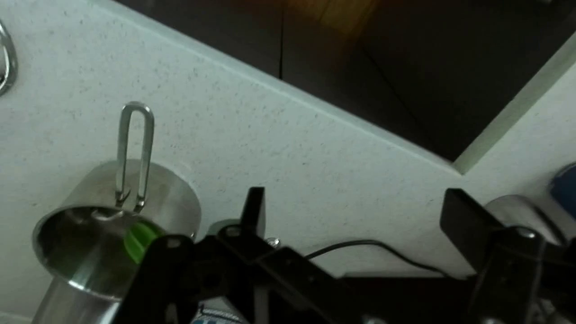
### Need the farther of pixel (x=204, y=195) and pixel (x=79, y=77) from the camera. Reply in plain English.
Pixel (x=204, y=195) is the farther one.

### Guess how far pixel (x=445, y=74) is from the lens. Reply in plain English.
The depth is 0.637 m.

### Farther one, pixel (x=247, y=164) or pixel (x=130, y=201)? Reply in plain English.
The more distant is pixel (x=247, y=164).

### How much distance separates the camera from pixel (x=41, y=141)? Reply in plain English.
It's 0.408 m away.

